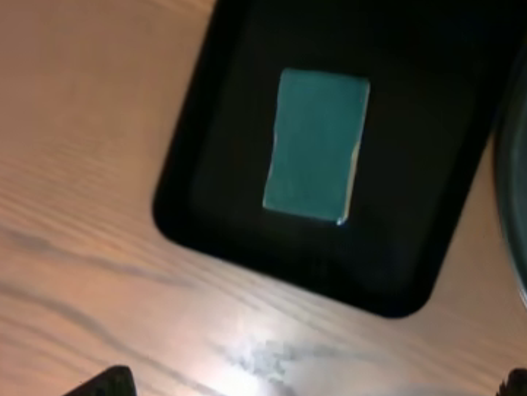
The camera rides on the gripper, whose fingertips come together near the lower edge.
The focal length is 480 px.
So how far away from us is the green sponge at (316, 148) in this picture in inches? Leave out the unit.

12.4

